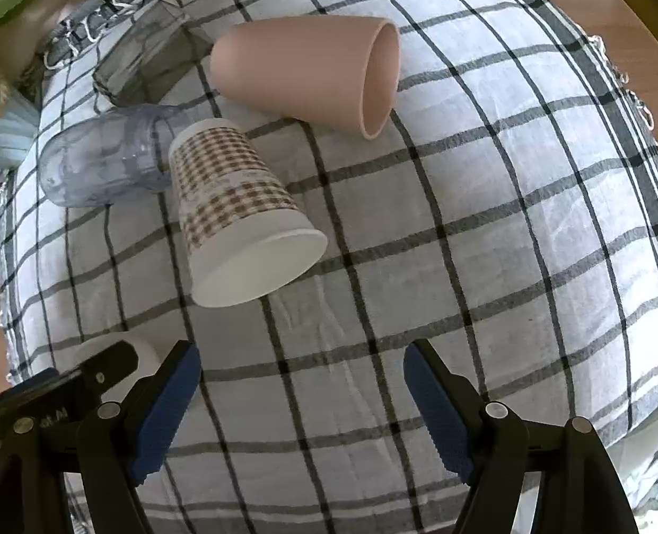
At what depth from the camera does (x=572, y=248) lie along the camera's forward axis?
0.561ft

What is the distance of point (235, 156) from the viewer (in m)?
0.156

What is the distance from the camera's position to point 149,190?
0.200 meters

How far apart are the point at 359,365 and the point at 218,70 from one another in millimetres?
203

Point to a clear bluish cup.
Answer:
(105, 161)

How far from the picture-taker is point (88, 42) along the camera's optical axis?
10.48 inches

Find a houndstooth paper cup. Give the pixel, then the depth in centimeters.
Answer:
(233, 206), 13.9 centimeters

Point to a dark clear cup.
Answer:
(153, 50)

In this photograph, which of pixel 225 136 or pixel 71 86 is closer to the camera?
pixel 225 136

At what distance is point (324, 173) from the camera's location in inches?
7.93

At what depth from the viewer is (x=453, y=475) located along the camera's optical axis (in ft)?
0.556

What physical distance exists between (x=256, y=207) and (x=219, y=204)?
0.058ft

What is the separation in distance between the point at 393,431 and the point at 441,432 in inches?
4.83

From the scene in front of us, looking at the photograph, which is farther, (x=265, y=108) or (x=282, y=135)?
(x=282, y=135)

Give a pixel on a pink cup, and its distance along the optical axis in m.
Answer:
[312,70], 0.148 m

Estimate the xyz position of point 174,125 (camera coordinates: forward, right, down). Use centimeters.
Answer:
(18.1, -9.9, -9.2)

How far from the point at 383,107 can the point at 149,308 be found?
214 mm

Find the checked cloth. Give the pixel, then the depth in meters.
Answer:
(509, 238), 0.179 meters

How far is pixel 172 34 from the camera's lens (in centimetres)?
18.8

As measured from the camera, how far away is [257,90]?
171 mm

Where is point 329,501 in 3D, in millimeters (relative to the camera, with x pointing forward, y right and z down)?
(180, 4, 158)
